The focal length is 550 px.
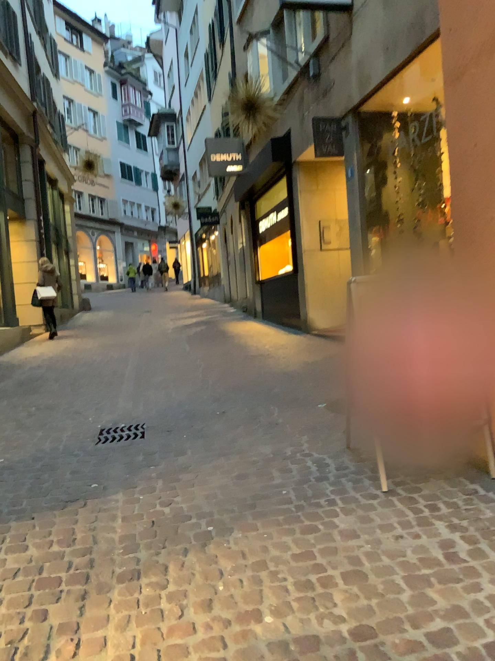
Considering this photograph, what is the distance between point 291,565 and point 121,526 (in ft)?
3.00

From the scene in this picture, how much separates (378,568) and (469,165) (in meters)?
2.11

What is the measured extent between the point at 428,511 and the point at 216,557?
3.40 feet

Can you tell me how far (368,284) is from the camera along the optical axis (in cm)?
305

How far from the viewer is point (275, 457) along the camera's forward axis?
3490mm

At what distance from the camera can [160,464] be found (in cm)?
349

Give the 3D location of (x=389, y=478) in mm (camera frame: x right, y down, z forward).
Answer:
(793, 855, 3035)

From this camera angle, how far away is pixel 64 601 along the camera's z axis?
211cm

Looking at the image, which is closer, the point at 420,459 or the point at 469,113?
the point at 469,113

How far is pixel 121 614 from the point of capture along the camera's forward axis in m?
2.02

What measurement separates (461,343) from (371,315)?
0.53 m

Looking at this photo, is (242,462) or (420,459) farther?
(242,462)

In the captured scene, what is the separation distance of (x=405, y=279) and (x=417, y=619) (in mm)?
1749

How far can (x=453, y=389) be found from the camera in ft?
10.0

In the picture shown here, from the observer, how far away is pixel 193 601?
2.06 m

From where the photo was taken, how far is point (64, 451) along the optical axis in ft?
12.5

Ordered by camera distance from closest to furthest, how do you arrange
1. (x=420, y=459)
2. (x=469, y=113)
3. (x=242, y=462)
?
(x=469, y=113) < (x=420, y=459) < (x=242, y=462)

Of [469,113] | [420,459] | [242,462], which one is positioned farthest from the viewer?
[242,462]

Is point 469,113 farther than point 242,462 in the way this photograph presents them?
No

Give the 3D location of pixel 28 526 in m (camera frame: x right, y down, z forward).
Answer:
(-1.09, 1.02, 2.73)

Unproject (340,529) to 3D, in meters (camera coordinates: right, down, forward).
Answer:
(0.43, 0.94, 2.51)

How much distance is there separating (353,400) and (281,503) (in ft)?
6.41

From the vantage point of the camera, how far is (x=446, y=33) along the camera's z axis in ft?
9.87
